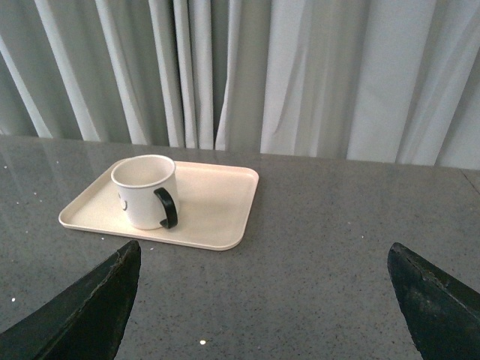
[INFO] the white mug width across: 0.08 m
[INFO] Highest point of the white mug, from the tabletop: 0.09 m
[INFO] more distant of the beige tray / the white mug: the beige tray
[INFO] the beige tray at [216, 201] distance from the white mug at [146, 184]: 0.15 m
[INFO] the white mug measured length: 0.12 m
